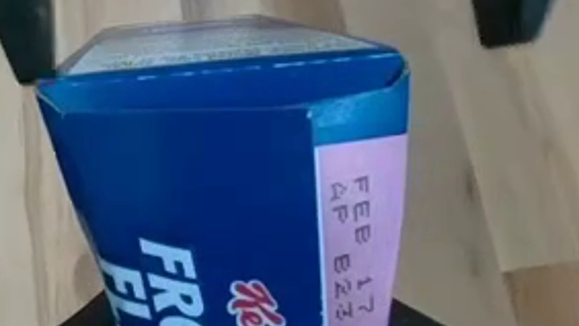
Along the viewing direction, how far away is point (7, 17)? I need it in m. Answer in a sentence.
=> The distance from the camera to point (7, 17) is 0.085m.
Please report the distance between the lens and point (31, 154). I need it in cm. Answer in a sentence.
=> Point (31, 154) has a depth from the camera of 35.6cm.
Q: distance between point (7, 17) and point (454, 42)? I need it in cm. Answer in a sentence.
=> The segment joining point (7, 17) and point (454, 42) has a length of 30.9cm.
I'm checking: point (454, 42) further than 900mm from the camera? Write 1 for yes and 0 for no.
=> 0
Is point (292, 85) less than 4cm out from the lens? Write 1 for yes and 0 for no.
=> 0
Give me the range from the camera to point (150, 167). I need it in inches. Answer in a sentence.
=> Point (150, 167) is at a depth of 2.8in.
